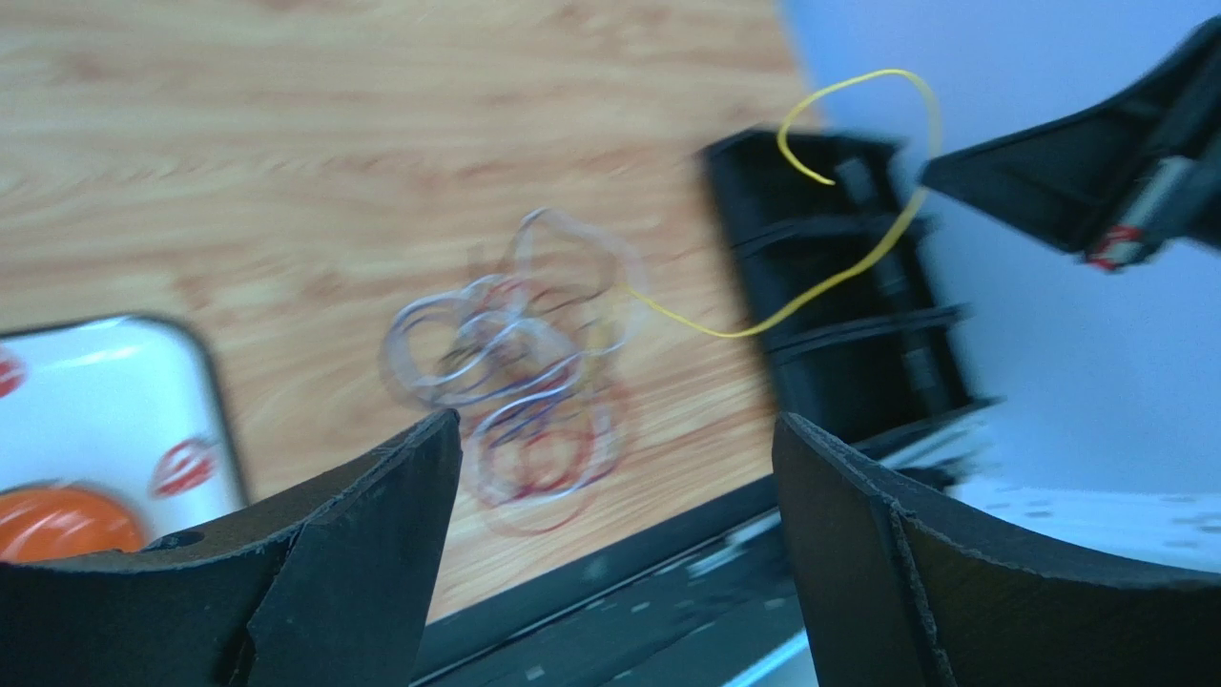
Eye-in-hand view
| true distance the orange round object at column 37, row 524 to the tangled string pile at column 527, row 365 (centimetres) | 32.8 |
